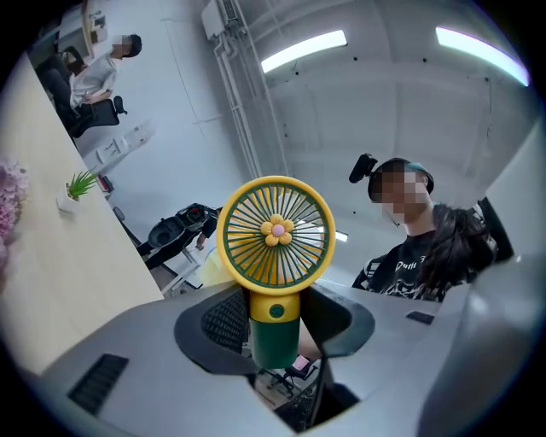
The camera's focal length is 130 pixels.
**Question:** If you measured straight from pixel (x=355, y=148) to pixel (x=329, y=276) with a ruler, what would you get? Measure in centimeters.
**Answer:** 340.9 centimeters

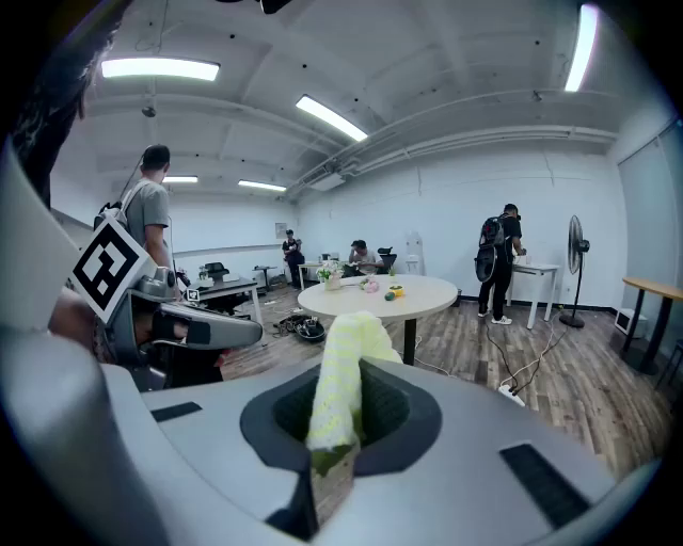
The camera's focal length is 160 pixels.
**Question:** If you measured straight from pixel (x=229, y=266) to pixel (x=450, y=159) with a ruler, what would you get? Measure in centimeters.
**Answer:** 616.5 centimeters

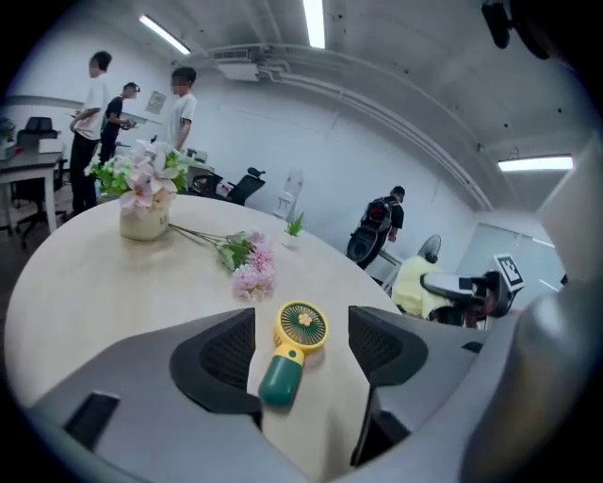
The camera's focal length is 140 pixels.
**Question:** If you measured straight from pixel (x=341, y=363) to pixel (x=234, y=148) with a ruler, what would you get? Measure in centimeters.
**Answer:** 359.1 centimeters

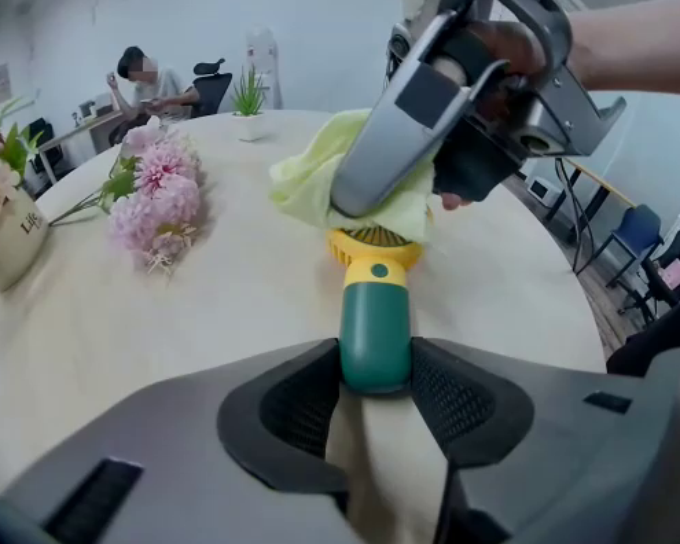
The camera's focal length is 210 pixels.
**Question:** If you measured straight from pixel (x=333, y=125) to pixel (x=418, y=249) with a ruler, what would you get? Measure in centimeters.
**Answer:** 9.3 centimeters

